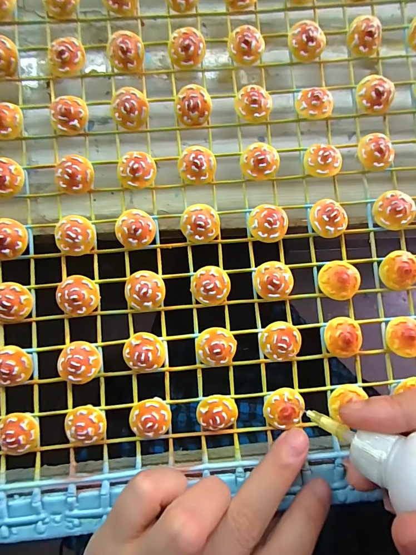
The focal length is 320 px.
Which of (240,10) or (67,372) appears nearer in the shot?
(67,372)

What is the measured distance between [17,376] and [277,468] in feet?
0.423

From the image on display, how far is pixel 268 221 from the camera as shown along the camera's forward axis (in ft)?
0.522

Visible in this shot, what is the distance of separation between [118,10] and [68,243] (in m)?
0.129

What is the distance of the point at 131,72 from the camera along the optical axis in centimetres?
17.0

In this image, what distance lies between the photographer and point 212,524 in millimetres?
120

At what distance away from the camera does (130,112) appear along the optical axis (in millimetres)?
163

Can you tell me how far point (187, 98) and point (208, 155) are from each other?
0.105 ft

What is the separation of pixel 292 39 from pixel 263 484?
22.0cm

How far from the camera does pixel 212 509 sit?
12.3 cm

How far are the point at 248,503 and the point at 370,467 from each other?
0.173ft

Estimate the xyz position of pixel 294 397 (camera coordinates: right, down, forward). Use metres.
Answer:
(0.042, 0.059, 0.155)

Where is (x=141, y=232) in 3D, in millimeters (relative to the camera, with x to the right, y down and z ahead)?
(-33, -23, 159)

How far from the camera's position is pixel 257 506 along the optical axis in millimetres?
132

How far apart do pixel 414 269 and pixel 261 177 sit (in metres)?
0.091

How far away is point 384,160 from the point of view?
0.168 meters

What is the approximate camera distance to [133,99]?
0.532 feet

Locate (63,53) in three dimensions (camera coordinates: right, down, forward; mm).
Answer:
(-74, -114, 162)

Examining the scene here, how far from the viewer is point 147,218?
16.2 cm
